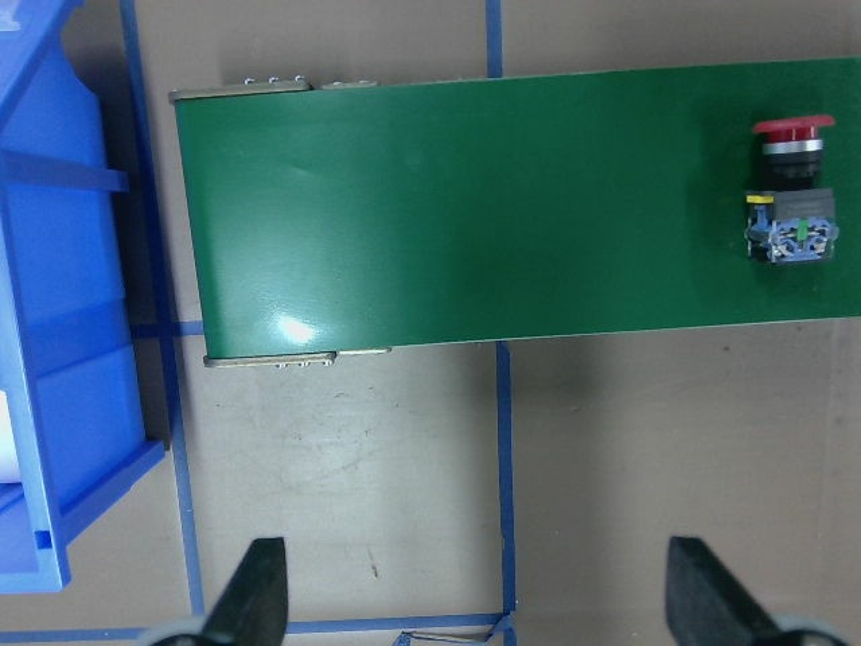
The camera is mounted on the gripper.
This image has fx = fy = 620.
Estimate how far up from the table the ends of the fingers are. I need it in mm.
about 289 millimetres

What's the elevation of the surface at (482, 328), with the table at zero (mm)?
about 70 millimetres

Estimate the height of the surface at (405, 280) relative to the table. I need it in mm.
about 69 millimetres

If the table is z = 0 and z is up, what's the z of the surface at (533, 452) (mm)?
about 0 millimetres

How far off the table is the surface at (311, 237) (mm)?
about 68 millimetres

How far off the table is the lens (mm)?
about 437 millimetres

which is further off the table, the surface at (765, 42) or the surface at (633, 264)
the surface at (633, 264)

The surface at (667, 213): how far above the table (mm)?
about 69 millimetres

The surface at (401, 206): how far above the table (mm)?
about 68 millimetres

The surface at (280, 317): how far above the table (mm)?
about 69 millimetres

